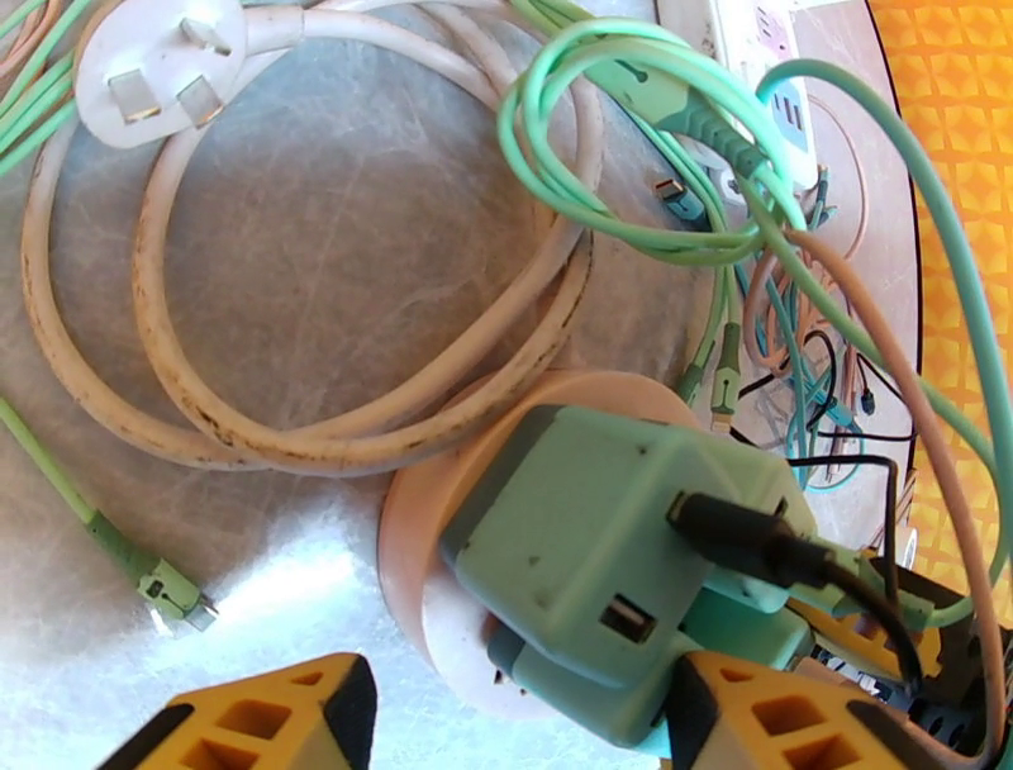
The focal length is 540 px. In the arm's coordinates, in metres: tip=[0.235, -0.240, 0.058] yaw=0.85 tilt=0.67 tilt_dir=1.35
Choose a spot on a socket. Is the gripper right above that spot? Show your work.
Socket: at (412, 571)
Going straight down, the gripper lands at: (459, 614)
Error right in the picture ≈ -0.007 m
Error up in the picture ≈ 0.010 m
Picture right, in the arm's axes = (cos(yaw), sin(yaw)) = (cos(0.85), sin(0.85)) = (0.660, 0.751)
Picture up, in the arm's axes = (-sin(yaw), cos(yaw)) = (-0.751, 0.660)
Move = error right · picture right + error up · picture up = -0.007 · (0.660, 0.751) + 0.010 · (-0.751, 0.660) = (-0.012, 0.001) m
Target = tip + move = (0.235, -0.240) + (-0.012, 0.001) = (0.223, -0.239) m
Length of the move = √((-0.012)² + 0.001²) = 0.012 m
Lined up (within 0.02 m)? 0.012 < 0.02, so yes
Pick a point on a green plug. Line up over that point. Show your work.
Green plug: at (608, 559)
Going straight down, the gripper lands at: (459, 614)
Error right in the picture ≈ 0.005 m
Error up in the picture ≈ 0.028 m
Picture right, in the arm's axes = (cos(yaw), sin(yaw)) = (cos(0.85), sin(0.85)) = (0.660, 0.751)
Picture up, in the arm's axes = (-sin(yaw), cos(yaw)) = (-0.751, 0.660)
Move = error right · picture right + error up · picture up = 0.005 · (0.660, 0.751) + 0.028 · (-0.751, 0.660) = (-0.018, 0.022) m
Target = tip + move = (0.235, -0.240) + (-0.018, 0.022) = (0.217, -0.218) m
Length of the move = √((-0.018)² + 0.022²) = 0.028 m
Lined up already (within 0.02 m)? 0.028 ≥ 0.02, so no
